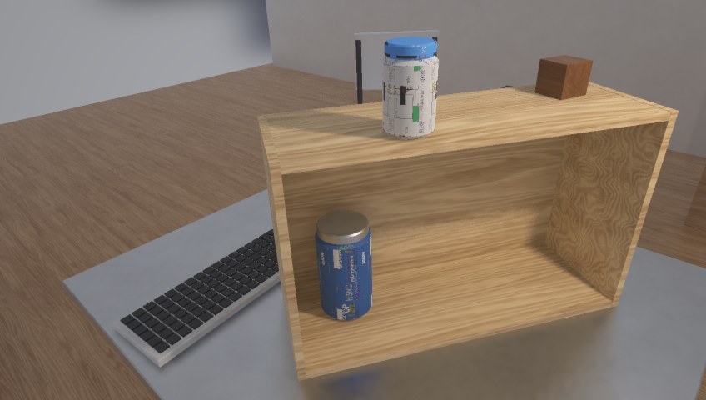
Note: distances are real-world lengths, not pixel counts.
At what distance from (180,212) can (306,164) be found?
2.168 m

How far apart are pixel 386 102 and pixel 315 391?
37.9 centimetres

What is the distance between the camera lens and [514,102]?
0.618 m

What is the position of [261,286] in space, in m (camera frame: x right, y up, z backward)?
(-0.154, -0.145, -0.760)

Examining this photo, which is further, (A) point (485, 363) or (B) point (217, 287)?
(B) point (217, 287)

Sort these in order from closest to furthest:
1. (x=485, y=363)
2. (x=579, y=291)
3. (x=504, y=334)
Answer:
(x=485, y=363)
(x=504, y=334)
(x=579, y=291)

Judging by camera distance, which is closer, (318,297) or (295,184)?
(295,184)

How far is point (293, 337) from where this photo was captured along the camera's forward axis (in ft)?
1.861

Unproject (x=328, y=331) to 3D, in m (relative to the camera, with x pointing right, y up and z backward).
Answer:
(-0.036, -0.194, -0.668)

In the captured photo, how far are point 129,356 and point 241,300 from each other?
0.174 m

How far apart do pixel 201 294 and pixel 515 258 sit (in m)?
0.548

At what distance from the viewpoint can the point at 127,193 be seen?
2.668m

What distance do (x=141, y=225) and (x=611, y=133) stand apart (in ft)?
7.383

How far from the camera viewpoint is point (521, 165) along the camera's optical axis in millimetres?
751

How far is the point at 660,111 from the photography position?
0.562 metres

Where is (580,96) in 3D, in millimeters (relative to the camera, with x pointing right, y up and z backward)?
(319, 145, -631)

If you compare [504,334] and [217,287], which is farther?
[217,287]

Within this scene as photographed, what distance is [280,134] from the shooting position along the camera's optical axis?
0.537 metres

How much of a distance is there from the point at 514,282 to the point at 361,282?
0.901ft

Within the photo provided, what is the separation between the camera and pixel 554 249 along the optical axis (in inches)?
32.33

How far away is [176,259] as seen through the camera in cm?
86.2

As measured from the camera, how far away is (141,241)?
7.231ft

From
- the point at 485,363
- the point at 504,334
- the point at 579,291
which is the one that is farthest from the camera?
the point at 579,291
